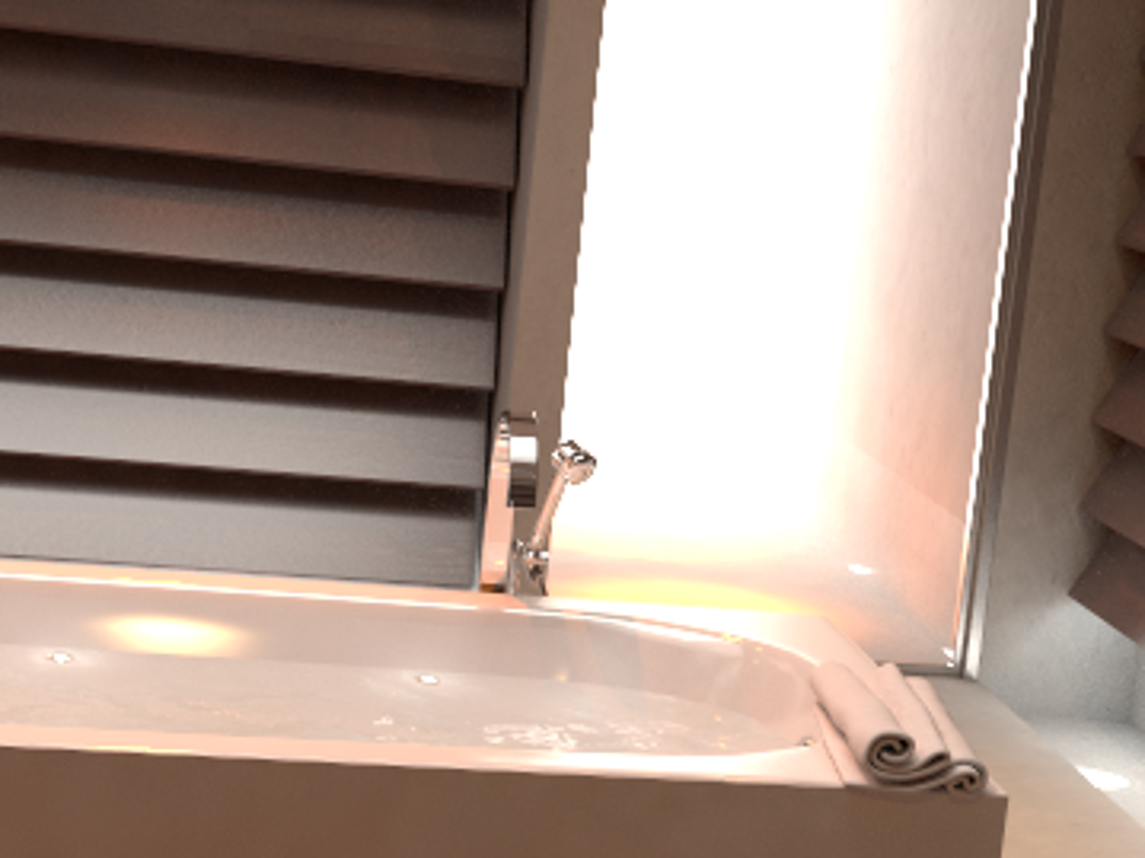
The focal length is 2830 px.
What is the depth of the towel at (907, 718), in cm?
323.1
